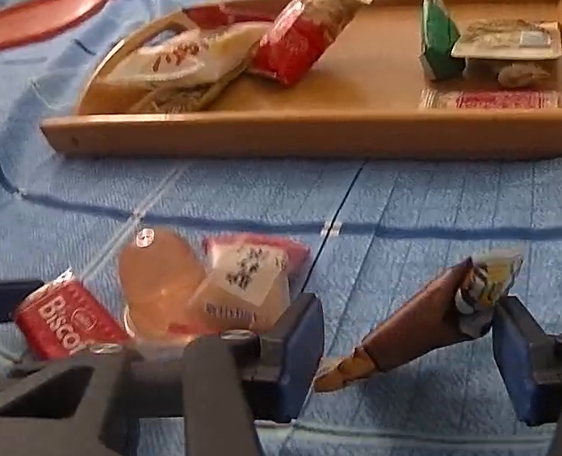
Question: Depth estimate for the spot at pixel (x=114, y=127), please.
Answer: It's about 36.8cm away.

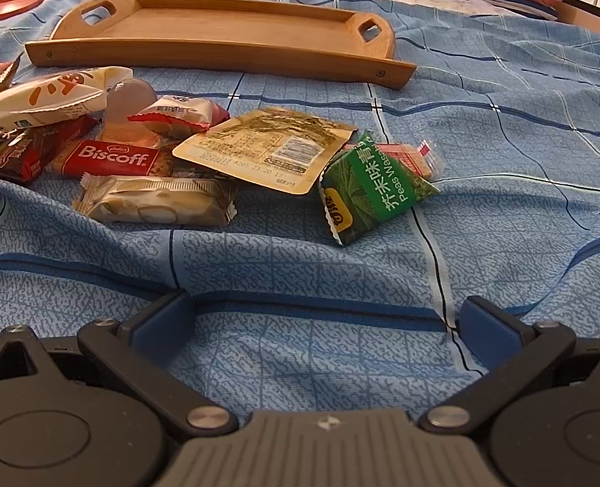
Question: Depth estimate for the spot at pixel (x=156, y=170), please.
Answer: It's about 19.5cm away.

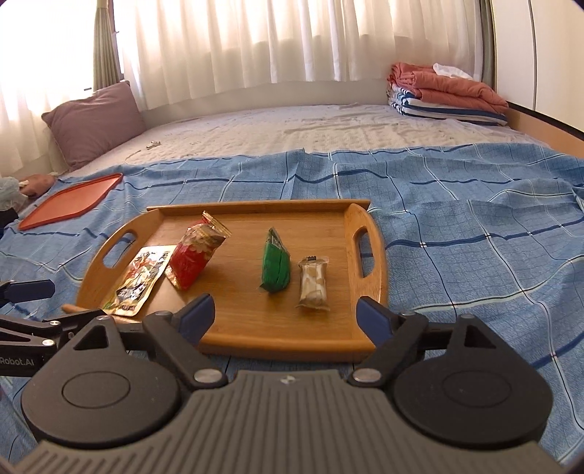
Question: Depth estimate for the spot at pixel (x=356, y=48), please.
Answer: It's about 118.0cm away.

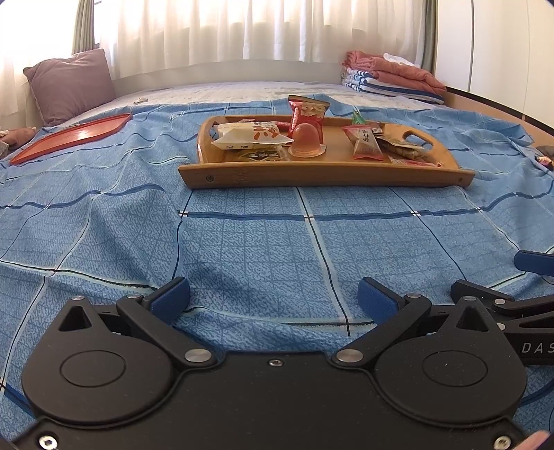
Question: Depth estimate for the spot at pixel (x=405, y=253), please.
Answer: It's about 18.3cm away.

